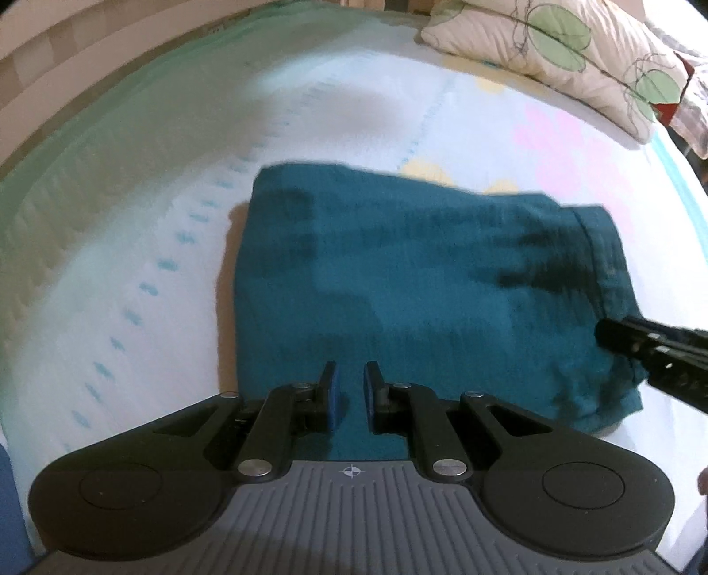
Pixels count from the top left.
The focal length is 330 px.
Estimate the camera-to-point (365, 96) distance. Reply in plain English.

37.5 centimetres, roughly.

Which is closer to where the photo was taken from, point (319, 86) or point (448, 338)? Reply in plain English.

Point (448, 338) is closest.

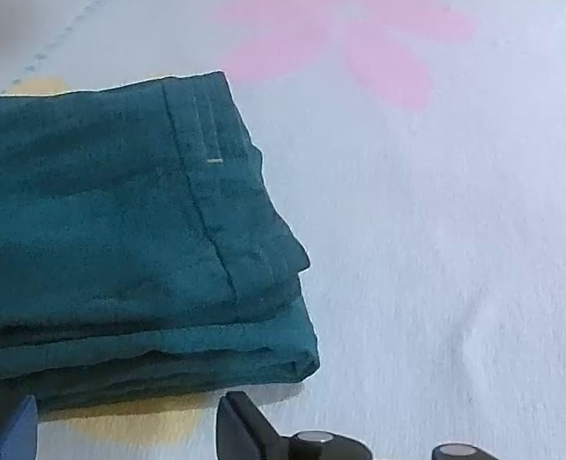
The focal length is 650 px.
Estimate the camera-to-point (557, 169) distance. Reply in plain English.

38.2 centimetres, roughly.

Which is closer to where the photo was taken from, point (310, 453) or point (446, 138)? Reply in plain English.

Point (310, 453) is closest.

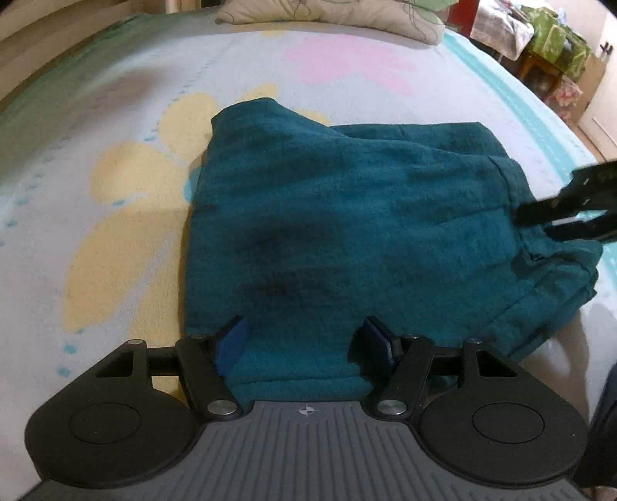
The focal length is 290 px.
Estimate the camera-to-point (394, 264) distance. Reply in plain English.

15.3 centimetres, roughly.

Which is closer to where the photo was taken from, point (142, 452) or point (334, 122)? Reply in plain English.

Point (142, 452) is closest.

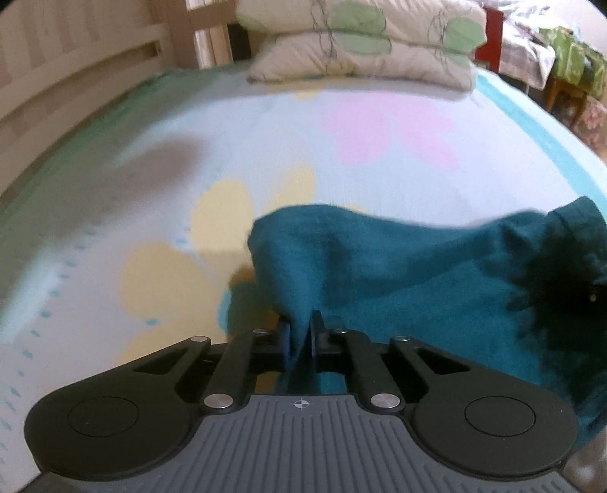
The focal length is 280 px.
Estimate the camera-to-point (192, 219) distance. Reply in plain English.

27.4 centimetres, roughly.

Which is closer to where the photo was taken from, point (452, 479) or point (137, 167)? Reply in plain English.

Point (452, 479) is closest.

